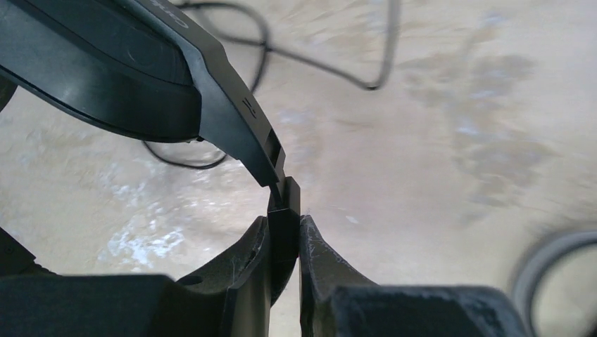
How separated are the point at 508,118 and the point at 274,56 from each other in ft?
0.752

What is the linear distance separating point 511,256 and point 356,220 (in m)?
0.165

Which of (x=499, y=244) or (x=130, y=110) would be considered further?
(x=499, y=244)

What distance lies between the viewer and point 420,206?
0.290 metres

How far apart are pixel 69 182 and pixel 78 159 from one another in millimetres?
22

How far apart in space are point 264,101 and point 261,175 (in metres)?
0.170

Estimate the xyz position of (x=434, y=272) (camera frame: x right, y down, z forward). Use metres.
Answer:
(0.130, 0.101, 0.298)

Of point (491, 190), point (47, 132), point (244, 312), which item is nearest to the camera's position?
point (244, 312)

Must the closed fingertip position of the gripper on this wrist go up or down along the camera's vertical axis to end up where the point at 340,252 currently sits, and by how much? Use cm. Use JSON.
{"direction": "down", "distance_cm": 5.3}

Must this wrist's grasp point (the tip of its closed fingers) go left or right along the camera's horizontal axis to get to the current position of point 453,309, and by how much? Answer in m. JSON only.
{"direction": "right", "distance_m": 0.023}

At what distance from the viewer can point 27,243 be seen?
0.885 feet

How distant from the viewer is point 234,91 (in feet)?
0.343

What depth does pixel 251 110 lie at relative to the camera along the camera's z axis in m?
0.112

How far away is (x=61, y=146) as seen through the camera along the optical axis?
263mm

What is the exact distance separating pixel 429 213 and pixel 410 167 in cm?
4.9

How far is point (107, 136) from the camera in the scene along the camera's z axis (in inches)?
10.41

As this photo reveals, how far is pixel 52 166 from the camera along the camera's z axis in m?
0.264

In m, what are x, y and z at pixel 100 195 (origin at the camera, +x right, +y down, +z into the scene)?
(-0.182, 0.022, 0.269)

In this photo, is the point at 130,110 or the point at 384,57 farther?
the point at 384,57

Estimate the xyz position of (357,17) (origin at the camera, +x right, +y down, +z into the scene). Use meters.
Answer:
(0.049, -0.137, 0.268)

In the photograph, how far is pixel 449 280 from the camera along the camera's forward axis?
0.300 metres

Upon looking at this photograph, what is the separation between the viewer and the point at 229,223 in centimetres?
27.9

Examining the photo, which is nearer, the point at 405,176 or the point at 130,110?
the point at 130,110

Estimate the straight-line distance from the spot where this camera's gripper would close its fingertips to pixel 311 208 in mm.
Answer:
136

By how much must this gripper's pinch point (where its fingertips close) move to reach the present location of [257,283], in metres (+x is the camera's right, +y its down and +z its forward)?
(-0.005, 0.007, -0.063)

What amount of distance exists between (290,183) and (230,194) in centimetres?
16.5

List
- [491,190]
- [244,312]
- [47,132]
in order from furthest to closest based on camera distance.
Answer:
1. [491,190]
2. [47,132]
3. [244,312]
